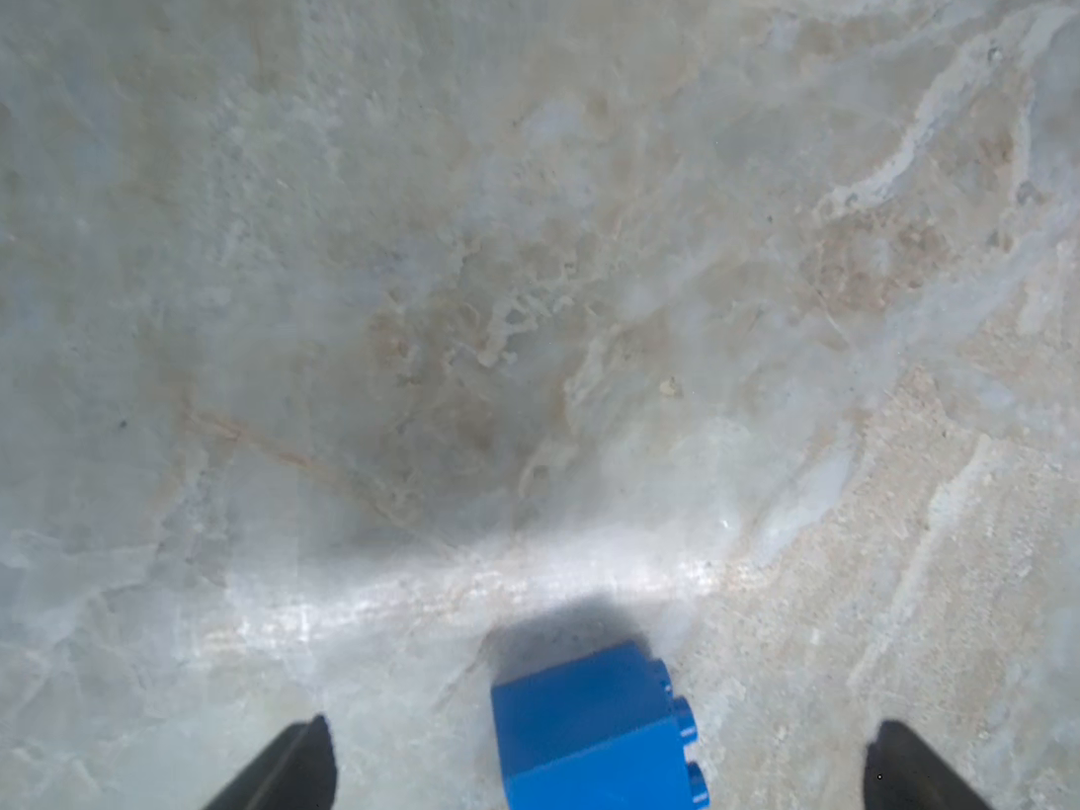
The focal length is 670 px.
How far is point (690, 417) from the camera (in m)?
0.17
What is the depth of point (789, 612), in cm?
18.2
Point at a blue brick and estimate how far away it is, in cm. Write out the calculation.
Location: (595, 779)
Endpoints: (506, 797), (686, 752)
Size in pixels = √((686 − 506)² + (797 − 752)²) = 186 px
True size ≈ 3.9 cm
Depth = focal length × true size ÷ size in pixels = 670 × 3.9 ÷ 186 = 14.0 cm
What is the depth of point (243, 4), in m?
0.14
